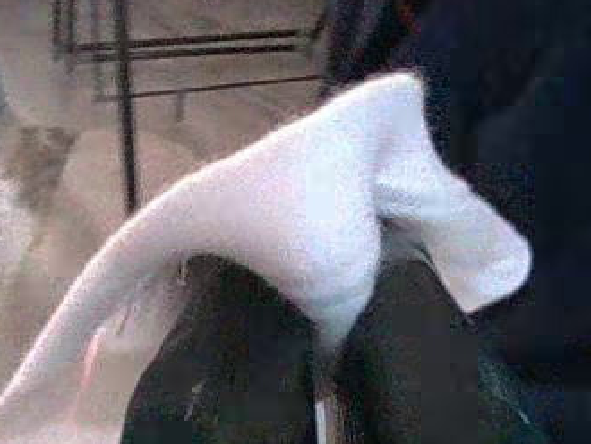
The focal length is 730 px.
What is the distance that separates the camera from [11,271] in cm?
97.9

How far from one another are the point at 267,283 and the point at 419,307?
0.045 feet

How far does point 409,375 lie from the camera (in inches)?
2.38

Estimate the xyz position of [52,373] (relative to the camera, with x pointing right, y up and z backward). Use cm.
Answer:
(-3.0, -1.9, -8.8)

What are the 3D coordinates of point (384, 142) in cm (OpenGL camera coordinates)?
(0.9, 0.8, -7.1)

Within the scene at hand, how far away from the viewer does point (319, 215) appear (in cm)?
6.4

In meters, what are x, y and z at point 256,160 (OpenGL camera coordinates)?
(-0.003, 0.005, -0.064)

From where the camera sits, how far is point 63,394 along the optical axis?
0.294 feet

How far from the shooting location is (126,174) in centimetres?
79.3

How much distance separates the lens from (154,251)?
2.83 inches

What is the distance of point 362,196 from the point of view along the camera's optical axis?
6.8cm

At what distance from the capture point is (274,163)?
6.3 cm

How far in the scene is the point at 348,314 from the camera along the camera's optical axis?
6.6 cm

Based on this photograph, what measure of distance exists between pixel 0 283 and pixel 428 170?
3.213 feet
